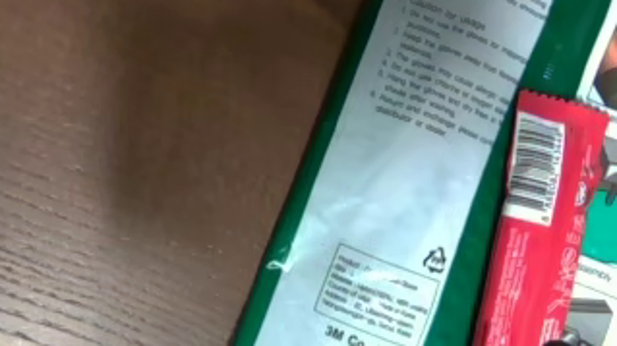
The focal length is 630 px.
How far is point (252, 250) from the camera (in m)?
0.201
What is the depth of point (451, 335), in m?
0.192
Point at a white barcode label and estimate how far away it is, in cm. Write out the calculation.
Location: (538, 134)
Endpoints: (527, 220), (542, 119)
Span in the image = sqrt((542 - 527)^2 + (220 - 119)^2) = 102 px
Physical span: about 3.2 cm
Distance from the camera = focal length * physical span / span in the image = 630 * 3.2 / 102 = 19.8 cm
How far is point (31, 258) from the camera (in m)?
0.192
